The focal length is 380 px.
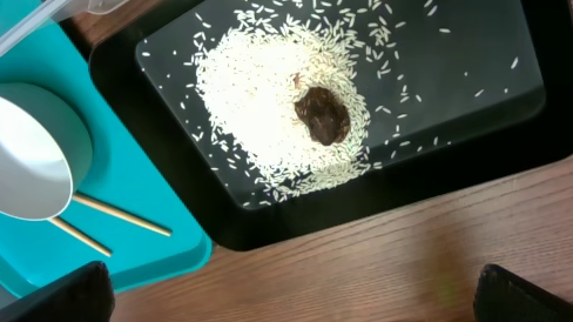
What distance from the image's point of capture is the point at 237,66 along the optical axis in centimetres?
26.7

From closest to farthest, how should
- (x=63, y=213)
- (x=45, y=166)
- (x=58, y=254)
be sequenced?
1. (x=45, y=166)
2. (x=63, y=213)
3. (x=58, y=254)

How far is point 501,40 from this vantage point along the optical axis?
22.5cm

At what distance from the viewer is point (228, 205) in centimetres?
33.1

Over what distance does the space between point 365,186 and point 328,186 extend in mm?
31

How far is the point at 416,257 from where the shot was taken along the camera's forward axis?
13.04 inches

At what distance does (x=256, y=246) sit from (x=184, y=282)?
0.148m

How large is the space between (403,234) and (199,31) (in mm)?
227

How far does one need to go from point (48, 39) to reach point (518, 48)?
1.083ft

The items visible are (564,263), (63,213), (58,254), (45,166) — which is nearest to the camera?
(564,263)

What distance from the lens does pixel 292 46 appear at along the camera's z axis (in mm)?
251

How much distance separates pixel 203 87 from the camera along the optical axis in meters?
0.282

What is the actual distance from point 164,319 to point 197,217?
0.220m

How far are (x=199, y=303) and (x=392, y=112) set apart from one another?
0.304 metres

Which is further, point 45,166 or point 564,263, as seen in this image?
point 45,166

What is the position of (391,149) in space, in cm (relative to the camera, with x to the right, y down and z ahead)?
(7.7, -0.8, 27.9)

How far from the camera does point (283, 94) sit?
10.57 inches

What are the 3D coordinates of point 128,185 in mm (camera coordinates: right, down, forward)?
(-144, 22, 351)

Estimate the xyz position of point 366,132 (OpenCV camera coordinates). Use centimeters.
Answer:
(5.8, -2.1, 27.5)

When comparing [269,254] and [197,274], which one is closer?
[269,254]

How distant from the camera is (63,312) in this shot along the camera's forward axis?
0.078 meters

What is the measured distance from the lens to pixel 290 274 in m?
0.374
